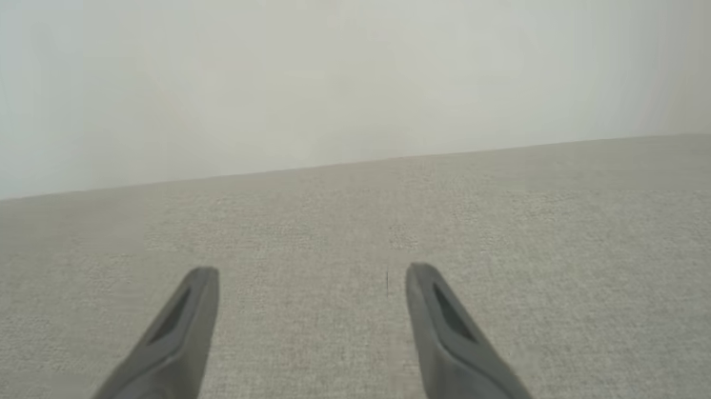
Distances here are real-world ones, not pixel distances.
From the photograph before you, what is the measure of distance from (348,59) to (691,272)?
0.437 meters

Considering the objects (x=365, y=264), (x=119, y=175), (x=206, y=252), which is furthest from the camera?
(x=119, y=175)

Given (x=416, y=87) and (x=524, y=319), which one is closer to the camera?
(x=524, y=319)

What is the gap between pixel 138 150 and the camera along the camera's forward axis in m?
0.637

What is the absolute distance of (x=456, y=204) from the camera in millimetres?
343

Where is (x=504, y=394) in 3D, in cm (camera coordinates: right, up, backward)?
(2.4, -3.1, -7.2)

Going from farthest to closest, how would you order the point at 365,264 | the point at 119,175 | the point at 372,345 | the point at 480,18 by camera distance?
the point at 119,175, the point at 480,18, the point at 365,264, the point at 372,345

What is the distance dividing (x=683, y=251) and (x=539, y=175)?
0.130m

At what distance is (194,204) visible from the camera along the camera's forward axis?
0.392 metres

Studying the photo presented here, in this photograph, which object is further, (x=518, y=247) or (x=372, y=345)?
(x=518, y=247)

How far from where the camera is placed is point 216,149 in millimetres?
634

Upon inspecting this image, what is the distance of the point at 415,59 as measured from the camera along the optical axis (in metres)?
0.587

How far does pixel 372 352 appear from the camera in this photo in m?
0.217

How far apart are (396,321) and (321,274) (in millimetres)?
61

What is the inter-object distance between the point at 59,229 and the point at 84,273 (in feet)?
0.302

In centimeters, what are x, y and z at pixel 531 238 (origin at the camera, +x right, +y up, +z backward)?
(10.9, -2.4, -29.3)

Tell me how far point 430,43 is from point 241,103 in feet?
0.791

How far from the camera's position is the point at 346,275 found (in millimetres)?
273

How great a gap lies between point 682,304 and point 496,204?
5.21 inches

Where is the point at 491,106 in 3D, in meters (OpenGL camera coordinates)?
(0.167, 0.113, -0.605)

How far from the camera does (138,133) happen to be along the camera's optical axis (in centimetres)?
62.7

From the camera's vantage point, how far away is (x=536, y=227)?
30.5cm

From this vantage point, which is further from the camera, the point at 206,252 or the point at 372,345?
the point at 206,252
